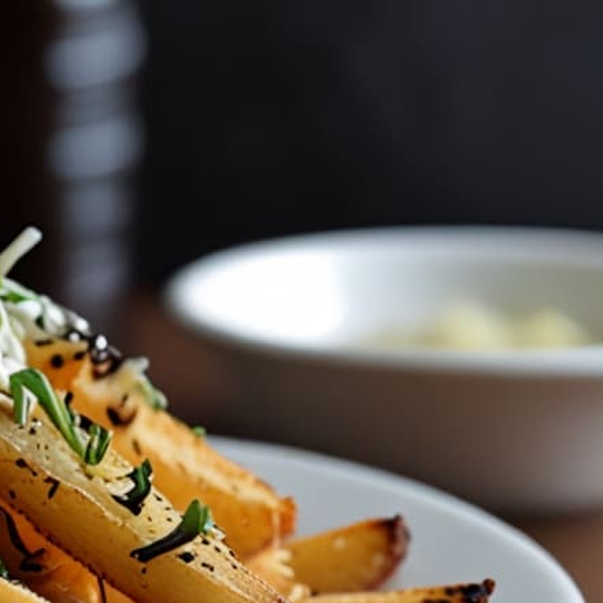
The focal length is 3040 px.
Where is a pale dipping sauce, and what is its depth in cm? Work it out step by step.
Location: (492, 329)
Opposite edges: (372, 343), (594, 335)
Size in pixels = √((594 - 372)² + (343 - 335)²) = 222 px
Physical size ≈ 6.6 cm
Depth = focal length × physical size / size in pixels = 3040 × 6.6 / 222 = 90.4 cm
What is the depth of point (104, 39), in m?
0.98
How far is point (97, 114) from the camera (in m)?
0.99
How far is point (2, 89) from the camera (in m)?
0.96
